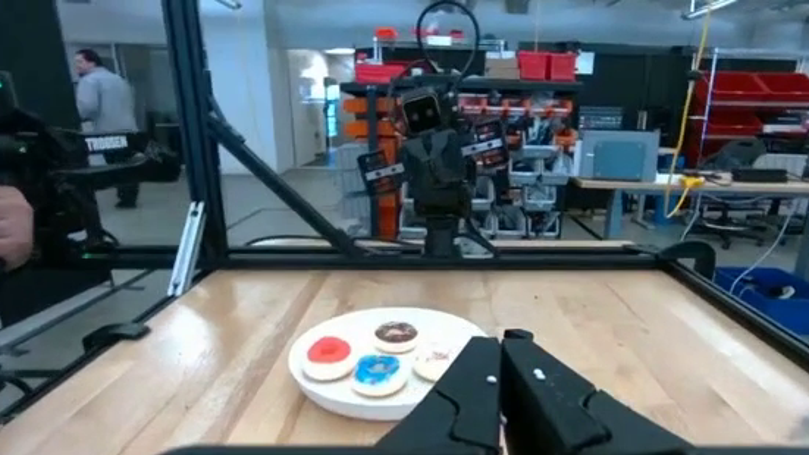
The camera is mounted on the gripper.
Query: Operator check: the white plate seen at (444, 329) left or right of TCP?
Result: Left, no doubt.
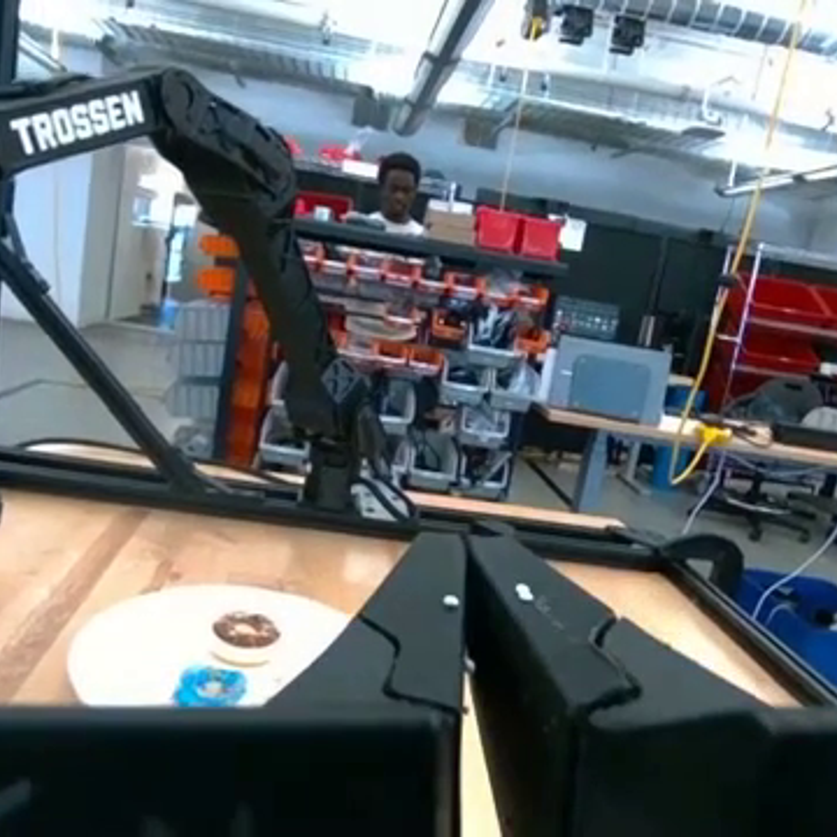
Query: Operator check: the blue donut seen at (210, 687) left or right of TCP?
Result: Left, no doubt.
